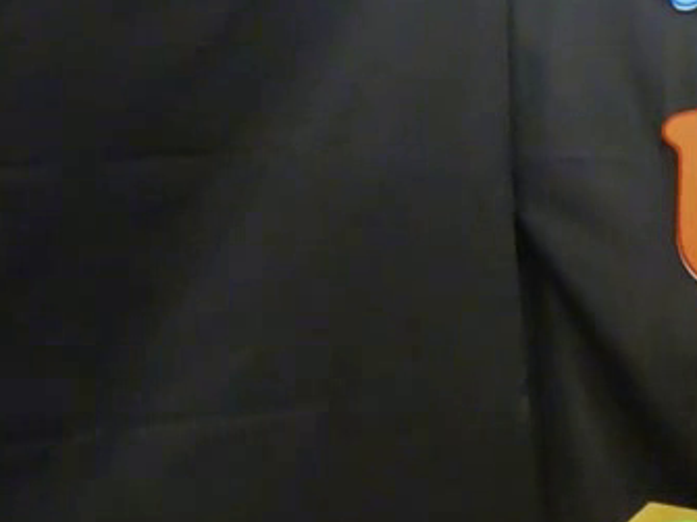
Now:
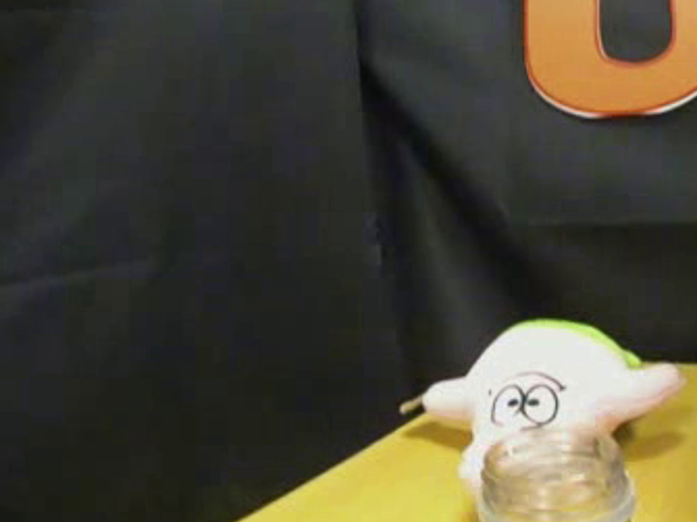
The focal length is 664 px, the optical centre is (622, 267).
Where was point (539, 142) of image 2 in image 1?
[688, 318]
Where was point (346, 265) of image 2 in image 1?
[492, 407]
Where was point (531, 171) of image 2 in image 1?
[678, 346]
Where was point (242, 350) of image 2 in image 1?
[393, 486]
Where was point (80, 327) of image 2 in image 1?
[241, 469]
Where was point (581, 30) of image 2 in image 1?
out of view
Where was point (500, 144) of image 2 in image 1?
[649, 315]
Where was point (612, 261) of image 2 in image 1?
out of view
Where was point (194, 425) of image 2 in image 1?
out of view
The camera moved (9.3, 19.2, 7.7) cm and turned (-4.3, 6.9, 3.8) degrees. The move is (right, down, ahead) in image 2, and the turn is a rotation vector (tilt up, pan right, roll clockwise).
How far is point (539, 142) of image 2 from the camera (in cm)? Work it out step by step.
Same point in image 1: (688, 318)
Lens distortion: too large to triangulate
Depth ≈ 85.5 cm
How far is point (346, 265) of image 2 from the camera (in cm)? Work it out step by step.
Same point in image 1: (492, 407)
Lens distortion: too large to triangulate
Depth ≈ 90.6 cm
